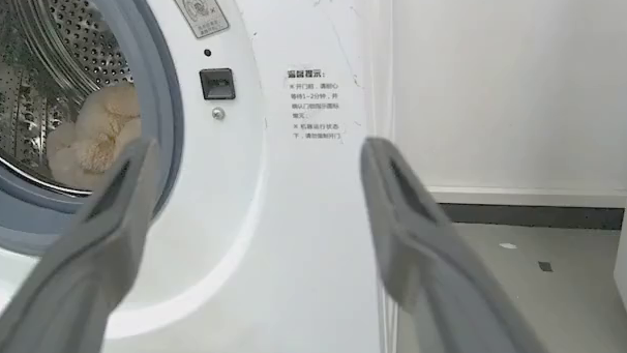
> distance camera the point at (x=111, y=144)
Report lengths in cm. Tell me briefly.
The camera is 62.4cm from the point at (x=111, y=144).
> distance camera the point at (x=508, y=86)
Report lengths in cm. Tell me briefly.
The camera is 80.2cm from the point at (x=508, y=86).
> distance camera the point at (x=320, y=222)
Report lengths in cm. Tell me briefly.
The camera is 35.7cm from the point at (x=320, y=222).
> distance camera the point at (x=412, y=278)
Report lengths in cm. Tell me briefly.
The camera is 9.0cm from the point at (x=412, y=278).
